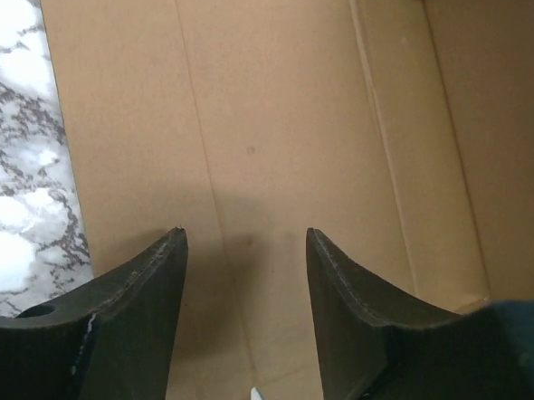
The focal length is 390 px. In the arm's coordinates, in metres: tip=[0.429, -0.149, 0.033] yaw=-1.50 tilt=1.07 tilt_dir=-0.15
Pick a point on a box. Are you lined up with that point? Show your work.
Box: pixel (403, 110)
Spot straight below the gripper: (231, 237)
Gap right in the image ≈ 0.092 m
Gap up in the image ≈ 0.068 m
Image right, in the arm's axes = (cos(yaw), sin(yaw)) = (cos(-1.50), sin(-1.50)) = (0.071, -0.997)
Image up, in the arm's axes = (-sin(yaw), cos(yaw)) = (0.997, 0.071)
Move = gap right × image right + gap up × image up = 0.092 × (0.071, -0.997) + 0.068 × (0.997, 0.071) = (0.074, -0.087) m
New position = tip + move = (0.429, -0.149) + (0.074, -0.087) = (0.503, -0.236) m
Length of the move = √(0.074² + (-0.087)²) = 0.114 m
Lined up (within 0.02 m)? 0.114 ≥ 0.02, so no
